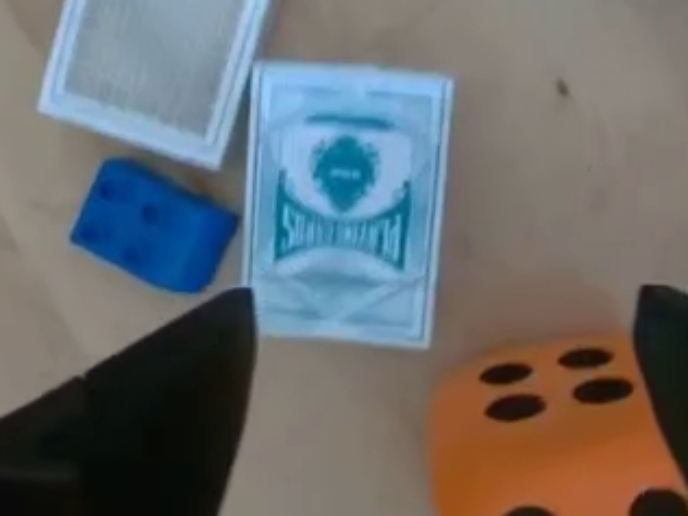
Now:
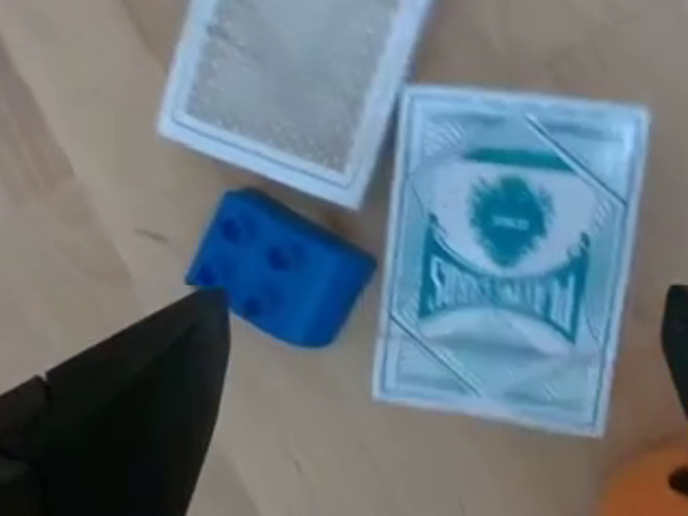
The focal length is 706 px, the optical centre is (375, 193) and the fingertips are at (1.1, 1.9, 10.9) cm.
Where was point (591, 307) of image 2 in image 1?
[415, 241]
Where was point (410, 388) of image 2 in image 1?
[272, 320]
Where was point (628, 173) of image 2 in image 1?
[438, 130]
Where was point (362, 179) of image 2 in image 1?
[222, 141]
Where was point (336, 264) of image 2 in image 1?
[203, 219]
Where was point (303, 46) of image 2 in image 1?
[167, 30]
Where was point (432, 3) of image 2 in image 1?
out of view
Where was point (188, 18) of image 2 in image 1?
[64, 8]
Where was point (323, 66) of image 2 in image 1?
[185, 47]
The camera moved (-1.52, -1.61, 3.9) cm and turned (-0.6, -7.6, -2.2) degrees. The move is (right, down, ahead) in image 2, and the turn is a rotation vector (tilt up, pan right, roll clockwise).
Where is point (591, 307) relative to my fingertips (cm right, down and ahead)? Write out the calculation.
Match in image 1: (415, 241)
Lens distortion: small
Without the rotation = (415, 241) rotated by (0.6, 7.6, 2.2) degrees = (508, 238)
Disparity in x = 508 - 591 = -83 px
Pixels from centre = 508 - 375 = 133 px
Depth = (focal length · move right - pixels from centre · move ahead) / disparity = (706 · (-1.52) - 133 · 3.9) / (-83) = (-1073.12 - 518.7) / (-83) = -1591.82 / (-83) = 19.2 cm
Right of the camera = (x - centre x) · depth / focal length = (591 - 375) · 19.2 / 706 = 5.9 cm
Down from the camera = (y - centre y) · depth / focal length = (307 - 193) · 19.2 / 706 = 3.1 cm
Offset = (right, down, depth) - fingertips = (5.9, 3.1, 19.2) - (1.1, 1.9, 10.9) = (4.8, 1.2, 8.3) cm
Between the fingers? no
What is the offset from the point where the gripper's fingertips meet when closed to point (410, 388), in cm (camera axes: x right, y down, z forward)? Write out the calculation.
Match in image 1: (272, 320)
Lens distortion: small
Without the rotation = (272, 320) rotated by (0.6, 7.6, 2.2) degrees = (362, 309)
Disparity in y = 309 - 388 = -79 px
Pixels from centre = 309 - 193 = 116 px
Depth = (focal length · move down - pixels from centre · move ahead) / disparity = (706 · (-1.61) - 116 · 3.9) / (-79) = (-1136.66 - 452.4) / (-79) = -1589.06 / (-79) = 20.1 cm
Right of the camera = (x - centre x) · depth / focal length = (410 - 375) · 20.1 / 706 = 1.0 cm
Down from the camera = (y - centre y) · depth / focal length = (388 - 193) · 20.1 / 706 = 5.6 cm
Offset = (right, down, depth) - fingertips = (1.0, 5.6, 20.1) - (1.1, 1.9, 10.9) = (-0.1, 3.7, 9.2) cm
Between the fingers? no
